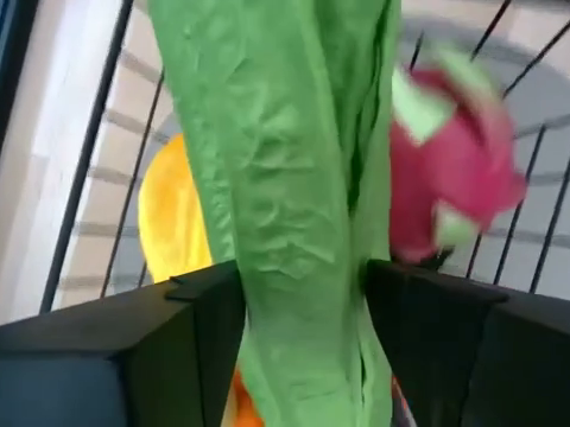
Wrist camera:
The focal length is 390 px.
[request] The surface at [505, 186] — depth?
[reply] 180 millimetres from the camera.
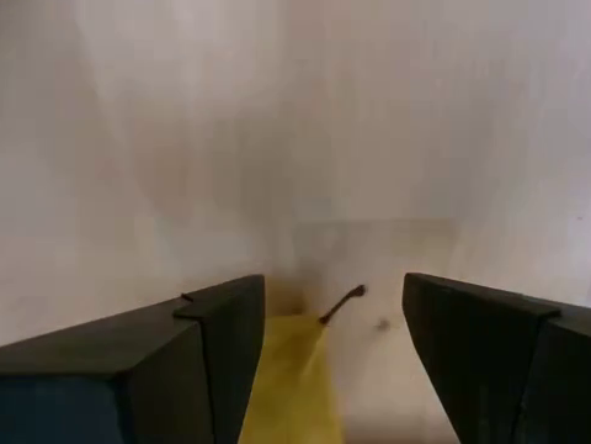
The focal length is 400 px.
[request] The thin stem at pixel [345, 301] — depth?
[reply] 131 millimetres from the camera.
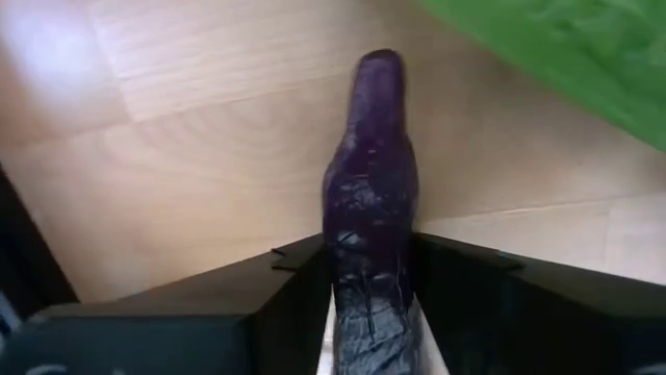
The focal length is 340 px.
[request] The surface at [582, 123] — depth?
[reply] 89 millimetres from the camera.
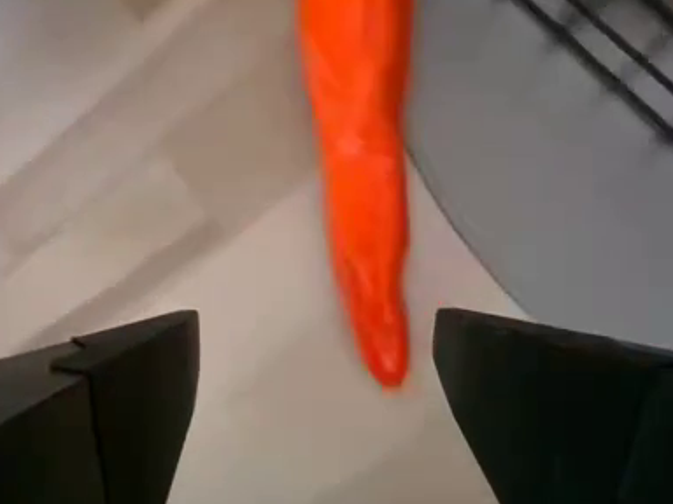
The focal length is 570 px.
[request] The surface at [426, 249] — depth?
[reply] 210 millimetres from the camera.
